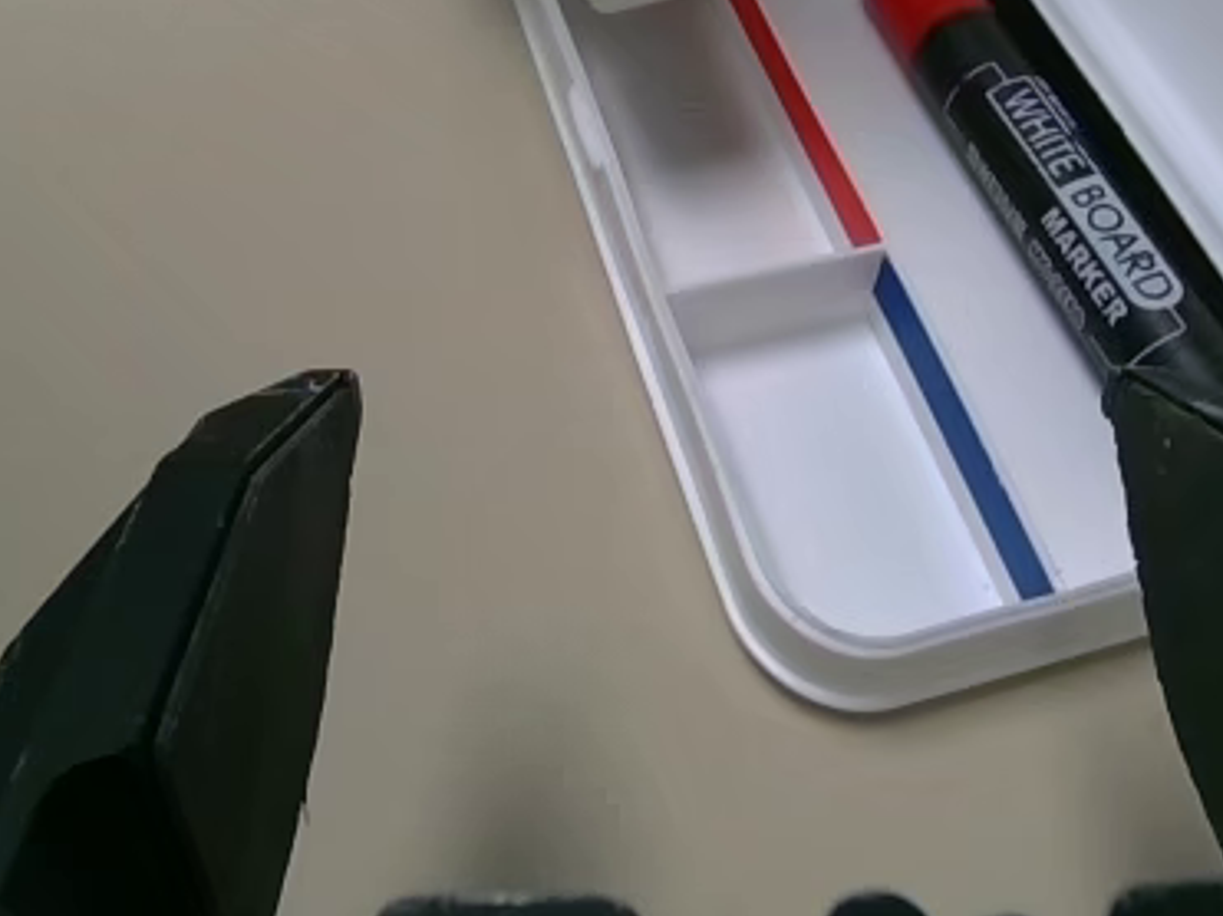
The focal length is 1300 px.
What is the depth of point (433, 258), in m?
0.210
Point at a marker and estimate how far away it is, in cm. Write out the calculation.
Position in the image: (1109, 278)
Edge pixels: (1001, 217), (1088, 153)
Size in pixels = √((1088 - 1001)² + (217 - 153)²) = 108 px
Actual size ≈ 1.7 cm
Depth = focal length × actual size / size in pixels = 1300 × 1.7 / 108 = 20.5 cm
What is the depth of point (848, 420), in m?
0.190
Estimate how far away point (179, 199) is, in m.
0.215
